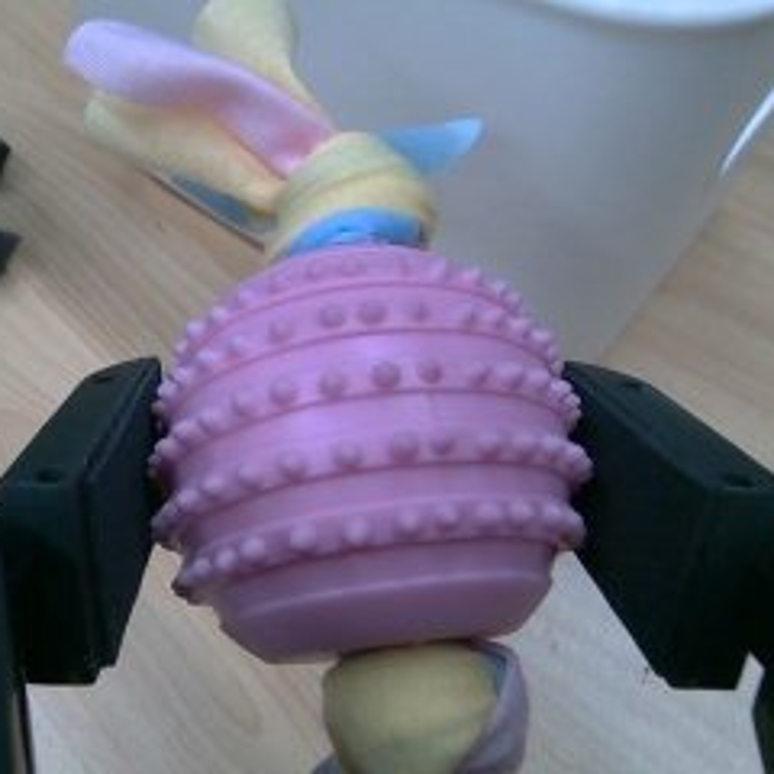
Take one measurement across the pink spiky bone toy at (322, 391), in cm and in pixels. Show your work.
Real size ≈ 5.1 cm
Edge pixels: (163, 421), (556, 349)
Apparent size = √((556 − 163)² + (421 − 349)²) = 400 px
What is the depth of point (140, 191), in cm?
33.6
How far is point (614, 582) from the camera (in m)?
0.085
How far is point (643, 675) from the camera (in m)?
0.206
